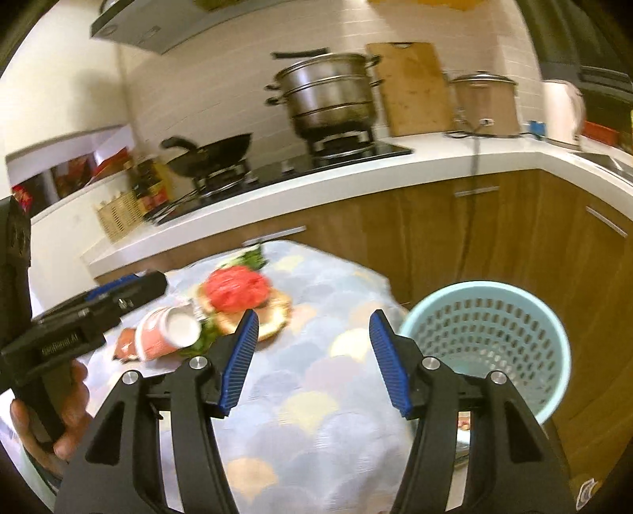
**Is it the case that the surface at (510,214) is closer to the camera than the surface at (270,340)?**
no

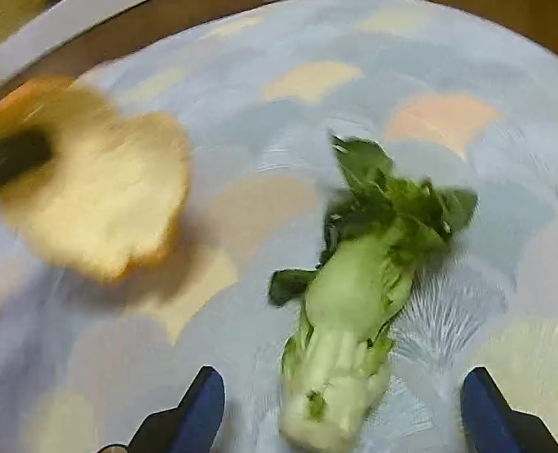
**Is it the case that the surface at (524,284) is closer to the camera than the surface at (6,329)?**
yes

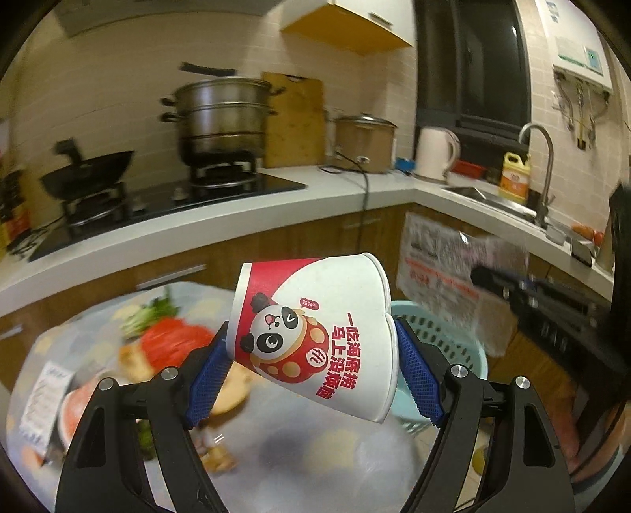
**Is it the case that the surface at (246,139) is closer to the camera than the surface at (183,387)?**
no

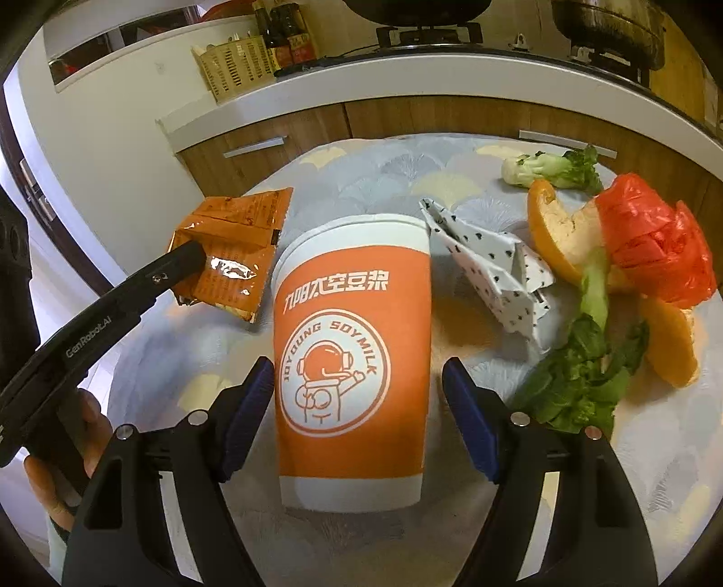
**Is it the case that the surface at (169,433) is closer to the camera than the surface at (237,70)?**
yes

